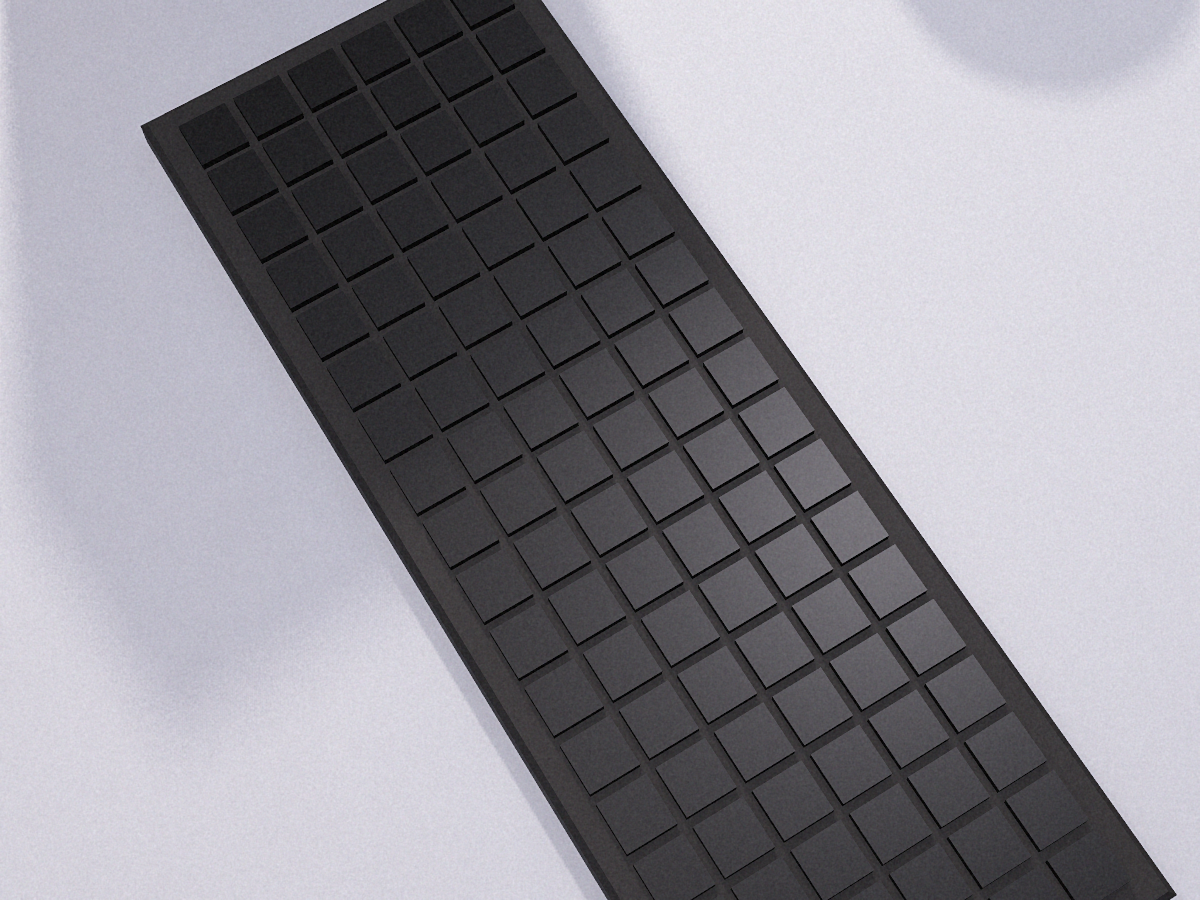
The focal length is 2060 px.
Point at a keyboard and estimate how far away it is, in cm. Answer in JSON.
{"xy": [625, 482], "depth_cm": 59.4}
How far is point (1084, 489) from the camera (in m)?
0.608
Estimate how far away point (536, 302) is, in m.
0.612
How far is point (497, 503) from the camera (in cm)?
58.9
